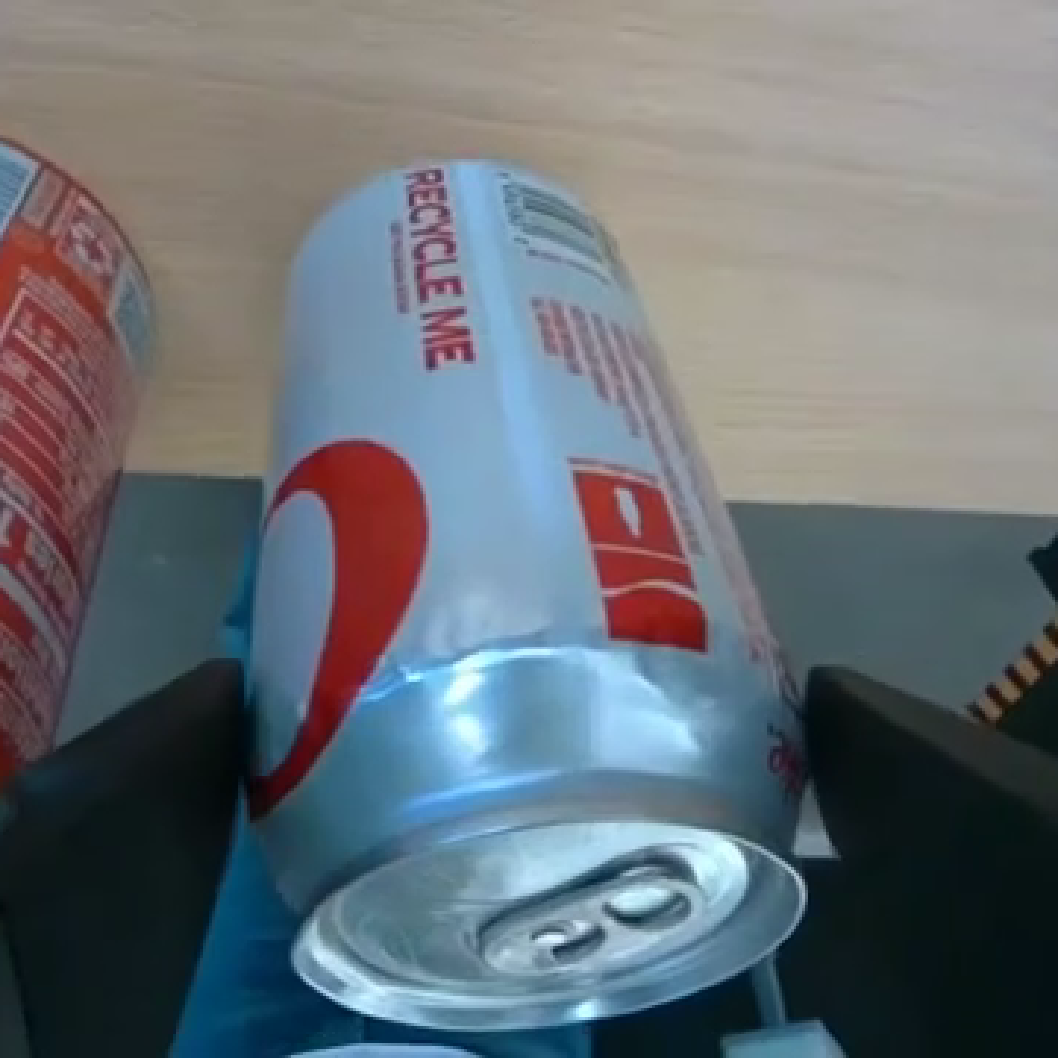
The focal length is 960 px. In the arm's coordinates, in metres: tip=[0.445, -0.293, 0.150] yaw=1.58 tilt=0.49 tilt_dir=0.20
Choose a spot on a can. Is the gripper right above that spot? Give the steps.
Can: pixel (527, 789)
Going straight down, the gripper lands at: (528, 703)
Offset right in the picture ~ -0.004 m
Offset up in the picture ~ 0.015 m, after correcting for the viewing angle (in raw pixels, the point is below the landing spot)
Picture right, in the arm's axes = (cos(yaw), sin(yaw)) = (cos(1.58), sin(1.58)) = (-0.009, 1.000)
Picture up, in the arm's axes = (-sin(yaw), cos(yaw)) = (-1.000, -0.009)
Move = offset right * picture right + offset up * picture up = -0.004 * (-0.009, 1.000) + 0.015 * (-1.000, -0.009) = (-0.015, -0.004) m
Target = tip + move = (0.445, -0.293) + (-0.015, -0.004) = (0.430, -0.297) m
Length of the move = sqrt((-0.015)**2 + (-0.004)**2) = 0.016 m
Lined up (within 0.02 m)? 0.016 < 0.02, so yes
